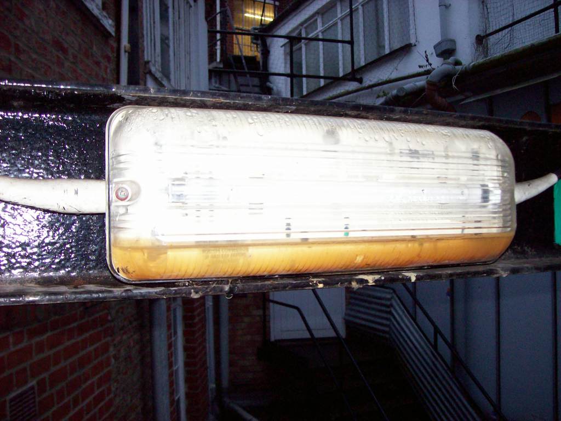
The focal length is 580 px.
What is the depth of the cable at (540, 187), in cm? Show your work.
Edge pixels: (514, 195), (560, 175)
True size: about 5.4 cm
Size in the image = sqrt((560 - 514)^2 + (195 - 175)^2) = 50 px
Distance from the camera = focal length * true size / size in the image = 580 * 5.4 / 50 = 62.6 cm
